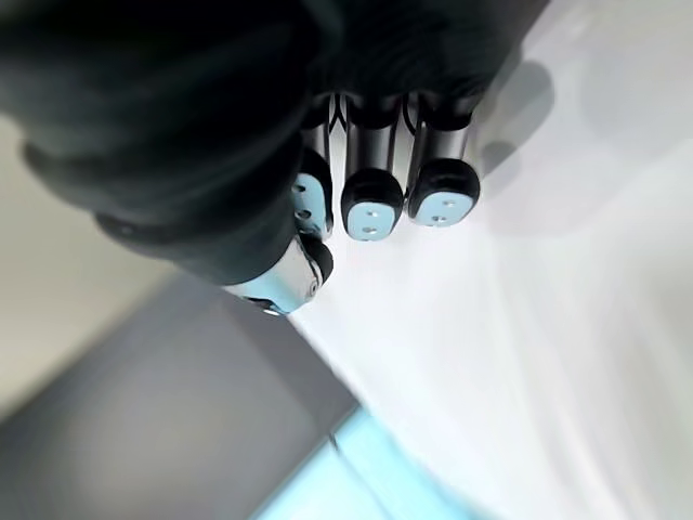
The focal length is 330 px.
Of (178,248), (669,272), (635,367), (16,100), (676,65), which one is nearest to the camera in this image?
(16,100)

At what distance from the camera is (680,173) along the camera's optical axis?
0.325 feet

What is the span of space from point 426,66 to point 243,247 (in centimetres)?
5.1

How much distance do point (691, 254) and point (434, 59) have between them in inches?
4.70

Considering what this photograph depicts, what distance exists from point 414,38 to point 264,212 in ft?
0.14

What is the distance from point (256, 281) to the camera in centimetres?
8.3

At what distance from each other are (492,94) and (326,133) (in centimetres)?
7.0

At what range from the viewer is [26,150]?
4.8 cm

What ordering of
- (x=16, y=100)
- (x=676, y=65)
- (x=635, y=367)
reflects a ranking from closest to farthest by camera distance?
(x=16, y=100) < (x=676, y=65) < (x=635, y=367)

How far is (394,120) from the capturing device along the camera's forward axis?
0.09 meters

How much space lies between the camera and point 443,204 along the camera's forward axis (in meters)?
0.09

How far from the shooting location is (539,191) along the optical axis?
130mm

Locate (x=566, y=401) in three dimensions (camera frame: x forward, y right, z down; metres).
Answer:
(0.195, 0.137, 0.077)

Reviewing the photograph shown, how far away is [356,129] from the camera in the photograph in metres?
0.09

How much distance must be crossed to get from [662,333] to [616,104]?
9.8 cm

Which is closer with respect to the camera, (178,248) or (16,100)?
(16,100)

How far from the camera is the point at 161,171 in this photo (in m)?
0.05

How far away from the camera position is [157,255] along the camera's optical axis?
6.4 centimetres

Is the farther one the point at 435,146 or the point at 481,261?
the point at 481,261

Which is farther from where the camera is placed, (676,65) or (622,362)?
(622,362)

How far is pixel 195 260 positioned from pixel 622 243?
149 millimetres

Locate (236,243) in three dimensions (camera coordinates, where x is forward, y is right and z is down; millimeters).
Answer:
(65, -20, -6)

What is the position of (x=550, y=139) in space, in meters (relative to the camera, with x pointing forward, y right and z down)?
(0.116, 0.076, -0.047)
